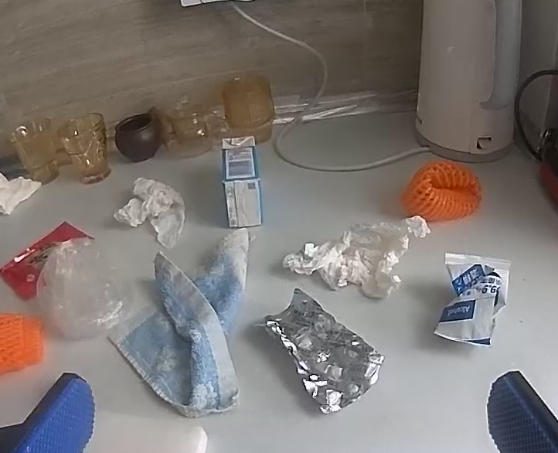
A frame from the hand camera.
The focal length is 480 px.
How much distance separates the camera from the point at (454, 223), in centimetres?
Around 52 cm.

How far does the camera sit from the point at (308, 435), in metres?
Around 0.34 m.

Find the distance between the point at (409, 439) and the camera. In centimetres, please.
Around 32 cm.

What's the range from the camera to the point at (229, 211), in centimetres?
Around 54 cm.

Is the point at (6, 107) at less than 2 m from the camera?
Yes.

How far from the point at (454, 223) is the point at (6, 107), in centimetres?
Around 70 cm.

